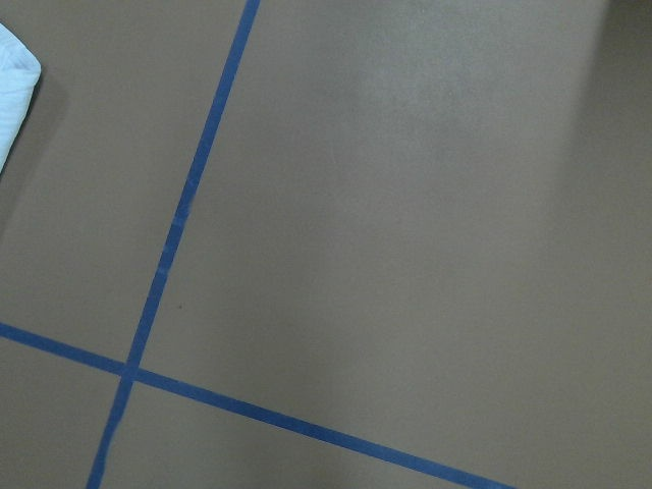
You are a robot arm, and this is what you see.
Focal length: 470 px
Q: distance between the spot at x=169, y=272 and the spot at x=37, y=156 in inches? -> approximately 5.3 in
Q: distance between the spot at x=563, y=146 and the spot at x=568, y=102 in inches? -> approximately 1.3 in
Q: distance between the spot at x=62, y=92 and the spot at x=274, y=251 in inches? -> approximately 7.9 in
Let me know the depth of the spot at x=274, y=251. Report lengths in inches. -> approximately 13.8 in
